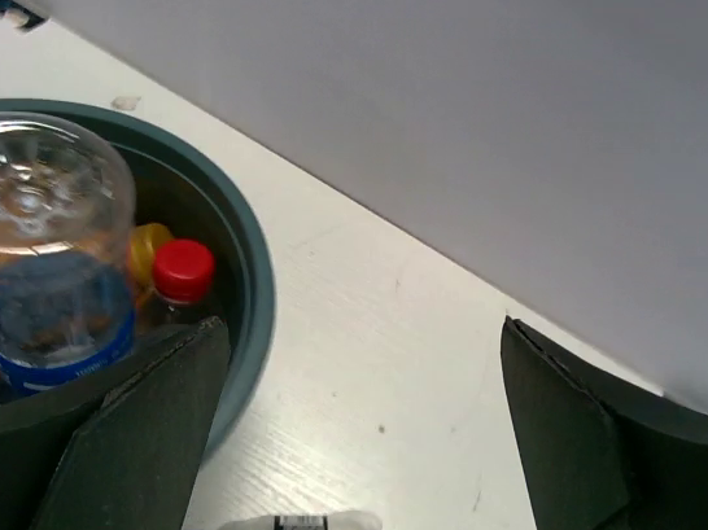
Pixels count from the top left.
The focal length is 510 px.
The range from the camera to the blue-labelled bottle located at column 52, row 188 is 18.5 cm.
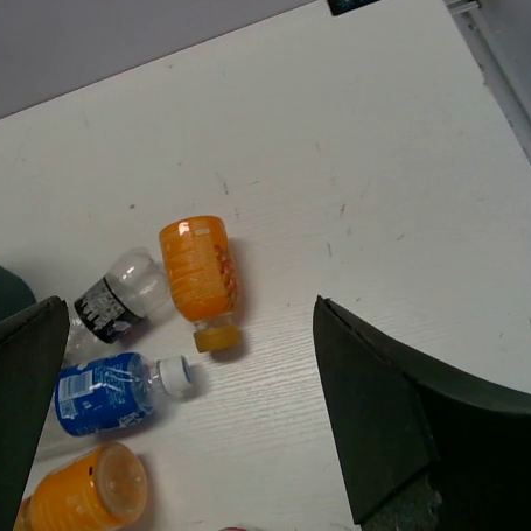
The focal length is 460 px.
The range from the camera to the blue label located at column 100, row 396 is 38.4 cm.
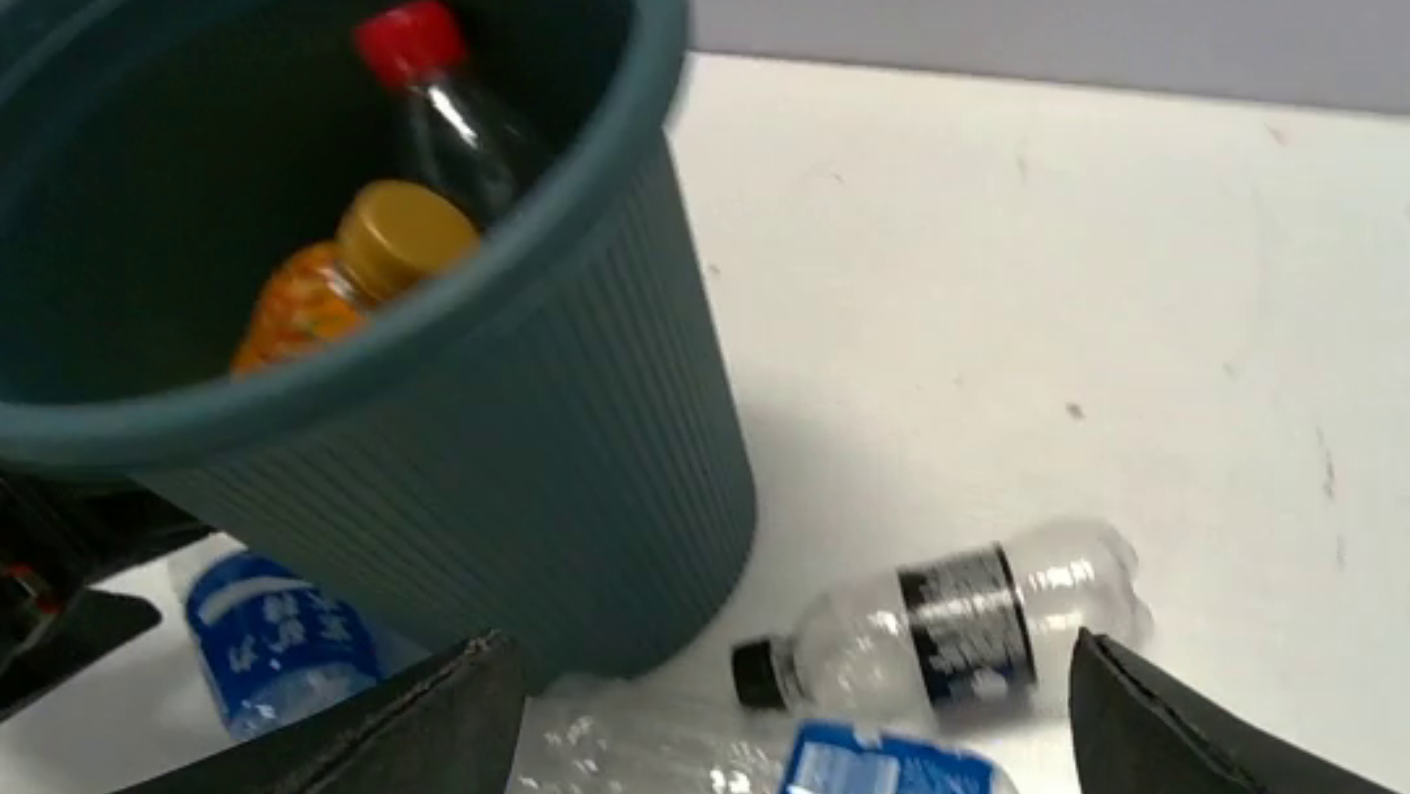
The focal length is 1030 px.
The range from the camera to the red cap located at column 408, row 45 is 33.5 cm.
